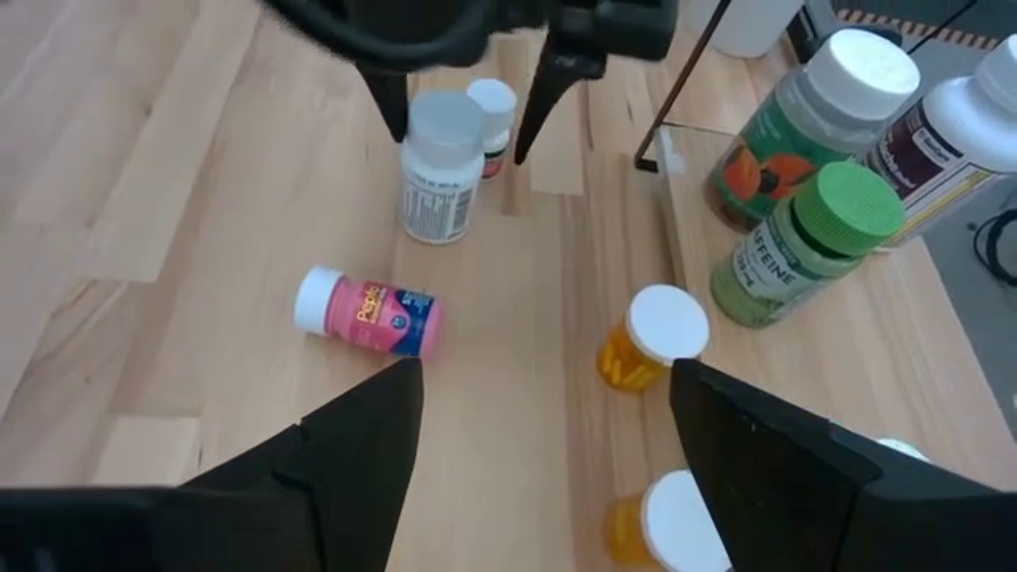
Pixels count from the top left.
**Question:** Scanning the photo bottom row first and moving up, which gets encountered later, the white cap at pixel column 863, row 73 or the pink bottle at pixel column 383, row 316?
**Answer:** the white cap

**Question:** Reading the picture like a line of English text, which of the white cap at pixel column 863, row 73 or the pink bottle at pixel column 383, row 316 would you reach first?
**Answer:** the pink bottle

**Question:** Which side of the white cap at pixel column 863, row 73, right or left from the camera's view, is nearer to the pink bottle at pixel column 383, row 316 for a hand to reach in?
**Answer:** left

